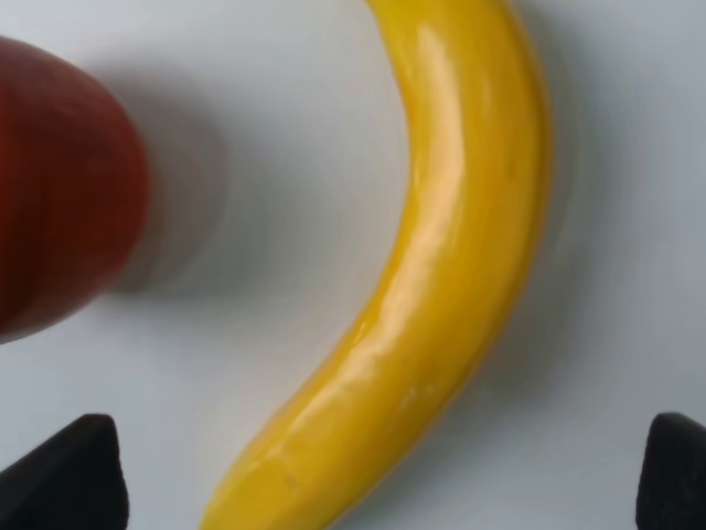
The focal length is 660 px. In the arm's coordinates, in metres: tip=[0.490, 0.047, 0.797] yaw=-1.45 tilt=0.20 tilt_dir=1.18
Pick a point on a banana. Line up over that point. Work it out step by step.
Banana: at (441, 277)
Where the gripper would land: (401, 341)
Gap right in the image ≈ 0.009 m
Gap up in the image ≈ 0.016 m
Image right, in the arm's axes = (cos(yaw), sin(yaw)) = (cos(-1.45), sin(-1.45)) = (0.121, -0.993)
Image up, in the arm's axes = (-sin(yaw), cos(yaw)) = (0.993, 0.121)
Move = gap right × image right + gap up × image up = 0.009 × (0.121, -0.993) + 0.016 × (0.993, 0.121) = (0.017, -0.007) m
Target = tip + move = (0.490, 0.047) + (0.017, -0.007) = (0.507, 0.040) m
Distance to move = √(0.017² + (-0.007)²) = 0.018 m
Lined up to begin with (within 0.02 m)? 0.018 < 0.02, so yes
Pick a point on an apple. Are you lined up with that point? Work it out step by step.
Apple: at (55, 188)
Where the gripper would land: (401, 341)
Gap right in the image ≈ -0.076 m
Gap up in the image ≈ 0.038 m
Image right, in the arm's axes = (cos(yaw), sin(yaw)) = (cos(-1.45), sin(-1.45)) = (0.121, -0.993)
Image up, in the arm's axes = (-sin(yaw), cos(yaw)) = (0.993, 0.121)
Move = gap right × image right + gap up × image up = -0.076 × (0.121, -0.993) + 0.038 × (0.993, 0.121) = (0.029, 0.080) m
Target = tip + move = (0.490, 0.047) + (0.029, 0.080) = (0.519, 0.127) m
Distance to move = √(0.029² + 0.080²) = 0.085 m
Lined up (within 0.02 m)? 0.085 ≥ 0.02, so no
